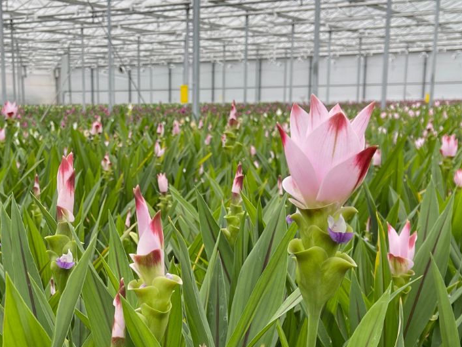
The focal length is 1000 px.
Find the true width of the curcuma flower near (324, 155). ~86 mm.
